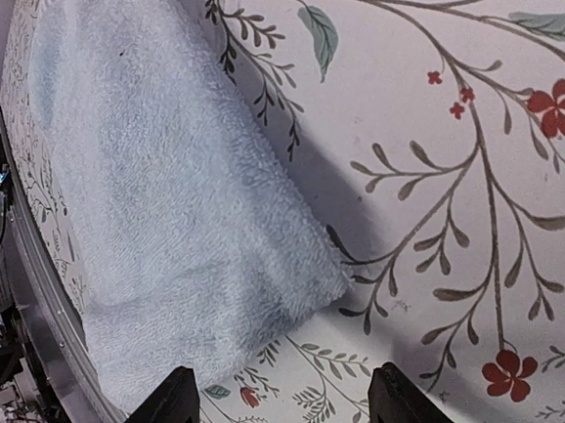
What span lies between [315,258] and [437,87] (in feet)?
0.191

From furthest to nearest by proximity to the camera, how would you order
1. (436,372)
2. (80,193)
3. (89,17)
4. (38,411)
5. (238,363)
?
(38,411) → (80,193) → (89,17) → (238,363) → (436,372)

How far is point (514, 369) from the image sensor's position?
7.4 cm

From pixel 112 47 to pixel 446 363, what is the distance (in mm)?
196

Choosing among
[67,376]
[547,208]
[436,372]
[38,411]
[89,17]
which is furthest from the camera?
[38,411]

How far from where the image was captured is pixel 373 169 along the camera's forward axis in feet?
0.306

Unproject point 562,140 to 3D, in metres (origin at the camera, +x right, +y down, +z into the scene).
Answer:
(0.069, -0.018, 0.061)

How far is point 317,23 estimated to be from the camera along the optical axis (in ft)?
0.312

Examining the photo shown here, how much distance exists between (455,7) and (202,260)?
11.9 centimetres

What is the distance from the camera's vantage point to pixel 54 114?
19.1 cm

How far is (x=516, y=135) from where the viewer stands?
0.224 ft

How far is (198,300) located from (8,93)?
2.033ft

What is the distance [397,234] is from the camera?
0.302 ft

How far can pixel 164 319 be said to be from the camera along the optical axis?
0.424 feet

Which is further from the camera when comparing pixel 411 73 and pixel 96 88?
pixel 96 88

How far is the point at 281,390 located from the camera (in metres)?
0.130

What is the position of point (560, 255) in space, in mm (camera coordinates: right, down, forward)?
(72, 11, 65)

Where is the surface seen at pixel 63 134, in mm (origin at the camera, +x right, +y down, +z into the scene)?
(-148, -52, 187)

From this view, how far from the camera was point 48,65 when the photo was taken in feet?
0.590

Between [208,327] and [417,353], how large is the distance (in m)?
0.073

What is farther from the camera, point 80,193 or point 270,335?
point 80,193

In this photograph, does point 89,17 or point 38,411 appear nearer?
point 89,17

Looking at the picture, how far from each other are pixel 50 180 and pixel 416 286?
338mm
